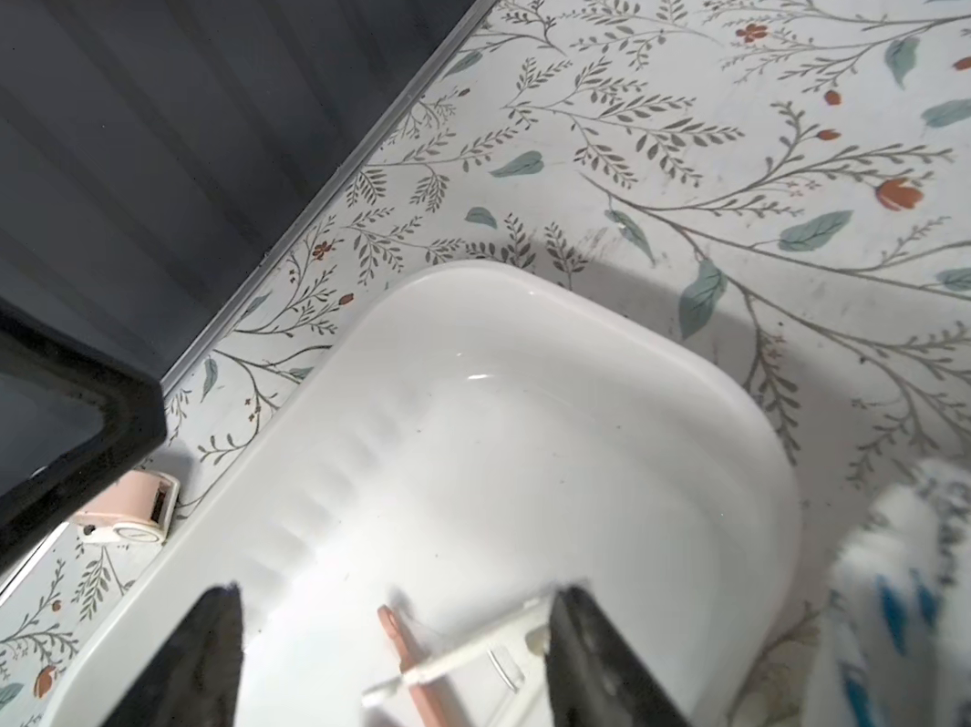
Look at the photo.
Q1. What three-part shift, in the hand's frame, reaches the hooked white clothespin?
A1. Right 1.5 inches; down 4.5 inches; forward 3.0 inches.

